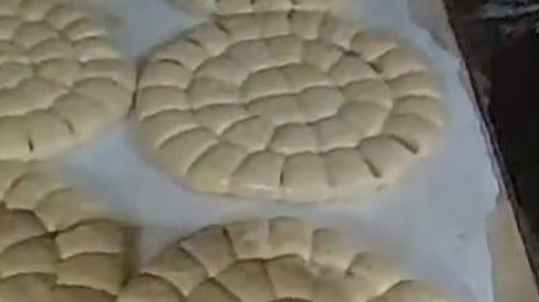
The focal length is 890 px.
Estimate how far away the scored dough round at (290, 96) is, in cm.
90.0
